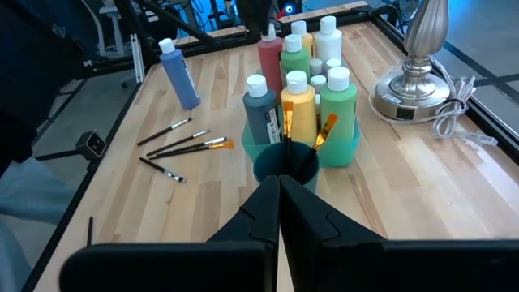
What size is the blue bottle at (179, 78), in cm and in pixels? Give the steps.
Actual size ≈ 16.7 cm
Opposite edges: (164, 39), (191, 108)
Size in the image = √((191 − 164)² + (108 − 39)²) = 74 px
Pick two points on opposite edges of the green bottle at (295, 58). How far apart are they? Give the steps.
Actual size ≈ 4.9 cm
Opposite edges: (280, 59), (309, 58)
Size in the image = √((309 − 280)² + (59 − 58)²) = 29 px
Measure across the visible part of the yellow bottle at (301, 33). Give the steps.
Actual size ≈ 7.2 cm
Opposite edges: (295, 21), (313, 54)
Size in the image = √((313 − 295)² + (54 − 21)²) = 38 px
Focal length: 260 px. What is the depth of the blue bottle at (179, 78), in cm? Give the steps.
Distance from the camera = focal length × actual size / size in the image = 260 × 16.7 / 74 = 58.7 cm
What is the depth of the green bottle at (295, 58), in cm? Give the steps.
Distance from the camera = focal length × actual size / size in the image = 260 × 4.9 / 29 = 43.9 cm
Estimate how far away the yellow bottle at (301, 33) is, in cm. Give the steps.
Distance from the camera = focal length × actual size / size in the image = 260 × 7.2 / 38 = 49.3 cm
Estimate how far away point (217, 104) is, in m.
0.640
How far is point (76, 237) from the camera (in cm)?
43.3
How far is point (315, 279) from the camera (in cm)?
6.2
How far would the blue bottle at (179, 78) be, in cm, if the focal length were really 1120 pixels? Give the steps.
Distance from the camera = focal length × actual size / size in the image = 1120 × 16.7 / 74 = 252.8 cm
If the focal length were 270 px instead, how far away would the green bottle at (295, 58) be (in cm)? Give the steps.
Distance from the camera = focal length × actual size / size in the image = 270 × 4.9 / 29 = 45.6 cm
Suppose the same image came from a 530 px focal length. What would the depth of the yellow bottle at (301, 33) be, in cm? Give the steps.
Distance from the camera = focal length × actual size / size in the image = 530 × 7.2 / 38 = 100.4 cm
